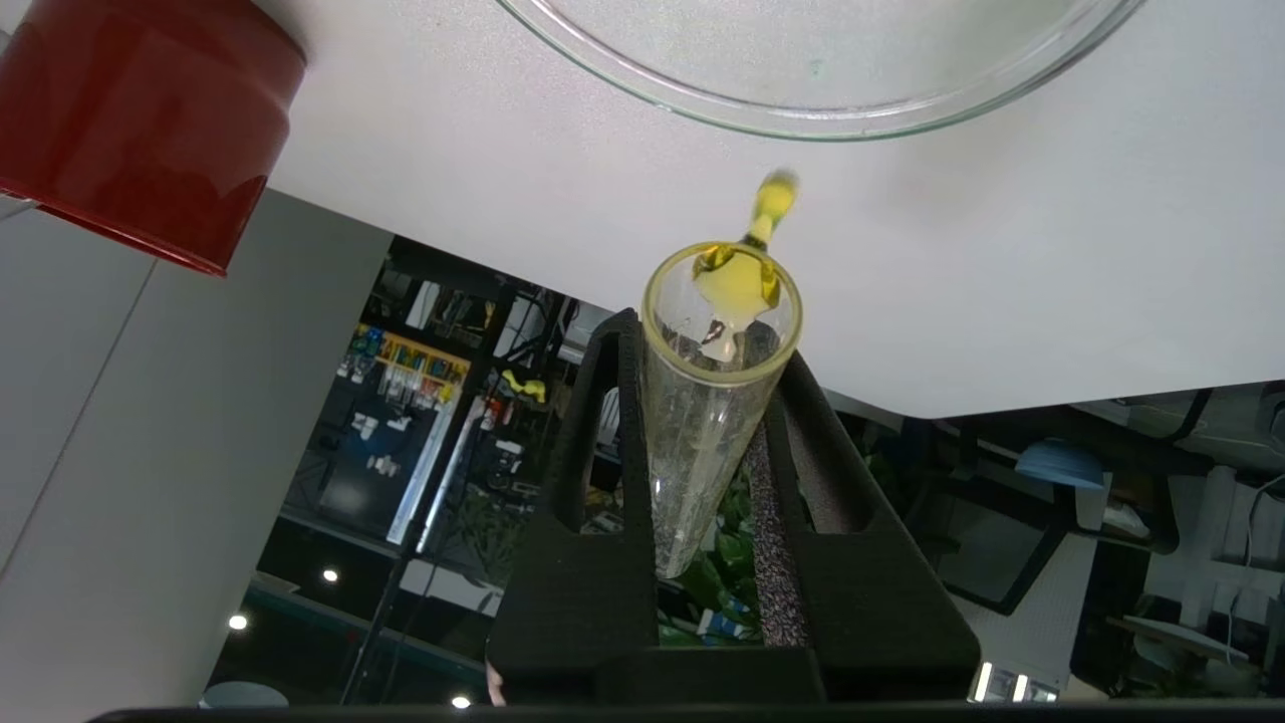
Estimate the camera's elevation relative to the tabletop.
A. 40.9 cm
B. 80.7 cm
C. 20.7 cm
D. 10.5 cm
D. 10.5 cm
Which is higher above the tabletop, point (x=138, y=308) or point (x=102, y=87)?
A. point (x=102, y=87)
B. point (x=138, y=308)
B. point (x=138, y=308)
